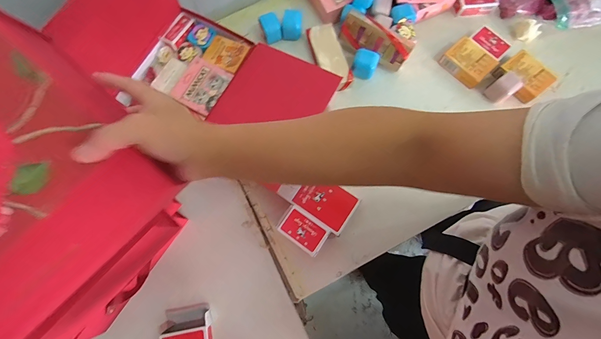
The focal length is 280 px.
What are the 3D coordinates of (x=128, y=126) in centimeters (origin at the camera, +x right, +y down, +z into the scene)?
(-13.5, -3.4, 22.2)

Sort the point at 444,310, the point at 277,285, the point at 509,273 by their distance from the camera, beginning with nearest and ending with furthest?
the point at 509,273 < the point at 444,310 < the point at 277,285

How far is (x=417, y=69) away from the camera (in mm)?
674

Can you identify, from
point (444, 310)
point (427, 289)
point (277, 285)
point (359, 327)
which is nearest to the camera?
point (444, 310)

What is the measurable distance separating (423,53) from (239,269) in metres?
0.66

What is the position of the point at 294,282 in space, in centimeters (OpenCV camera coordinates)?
(-1.2, 22.9, 57.2)

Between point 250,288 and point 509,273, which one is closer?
point 509,273

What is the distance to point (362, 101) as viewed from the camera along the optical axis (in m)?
0.68

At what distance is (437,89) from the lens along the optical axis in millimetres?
670

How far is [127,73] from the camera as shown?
0.63 m

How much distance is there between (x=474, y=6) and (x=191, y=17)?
666mm

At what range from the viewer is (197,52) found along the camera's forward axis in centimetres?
63.8

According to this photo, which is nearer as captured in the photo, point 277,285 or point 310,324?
point 277,285

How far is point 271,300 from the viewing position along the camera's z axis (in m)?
0.57

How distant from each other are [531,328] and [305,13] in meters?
0.76

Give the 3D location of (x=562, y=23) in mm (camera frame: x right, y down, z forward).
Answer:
(606, -336, 649)

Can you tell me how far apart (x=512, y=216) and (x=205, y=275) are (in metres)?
0.54

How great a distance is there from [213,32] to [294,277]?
574 millimetres

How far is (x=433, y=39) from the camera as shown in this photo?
724 mm

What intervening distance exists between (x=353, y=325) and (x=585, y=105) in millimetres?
1243

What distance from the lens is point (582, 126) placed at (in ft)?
0.57

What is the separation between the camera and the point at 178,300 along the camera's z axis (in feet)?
1.88

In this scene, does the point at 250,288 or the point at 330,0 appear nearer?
the point at 250,288
